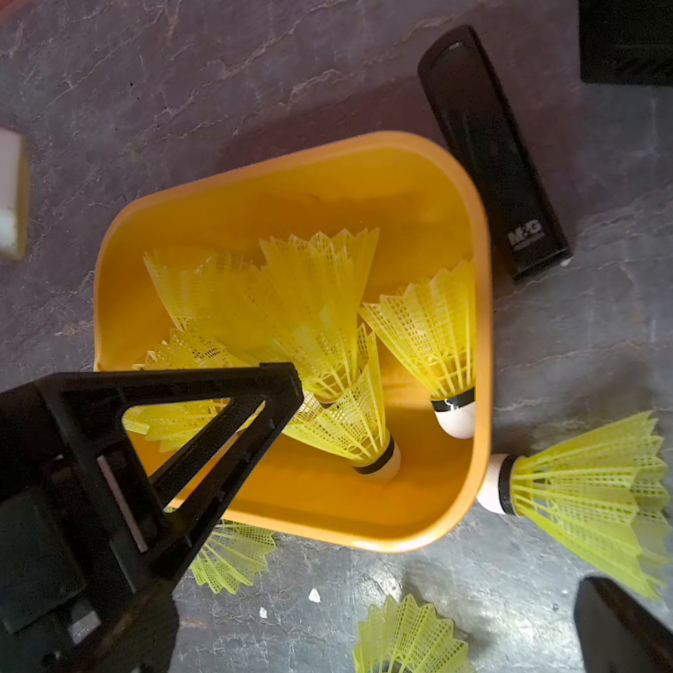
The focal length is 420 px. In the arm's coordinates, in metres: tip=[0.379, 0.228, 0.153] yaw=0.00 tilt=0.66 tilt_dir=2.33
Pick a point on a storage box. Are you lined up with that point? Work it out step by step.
Storage box: at (276, 188)
Where the gripper would land, going straight down: (468, 510)
Error right in the image ~ -0.102 m
Error up in the image ~ 0.134 m
Image right, in the arm's axes = (cos(yaw), sin(yaw)) = (cos(0.00), sin(0.00)) = (1.000, 0.000)
Image up, in the arm's axes = (-sin(yaw), cos(yaw)) = (0.000, 1.000)
Move = error right * image right + error up * image up = -0.102 * (1.000, 0.000) + 0.134 * (0.000, 1.000) = (-0.102, 0.134) m
New position = tip + move = (0.379, 0.228) + (-0.102, 0.134) = (0.277, 0.362) m
Distance to move = sqrt((-0.102)**2 + 0.134**2) = 0.168 m
Lined up (within 0.02 m)? 0.168 >= 0.02, so no
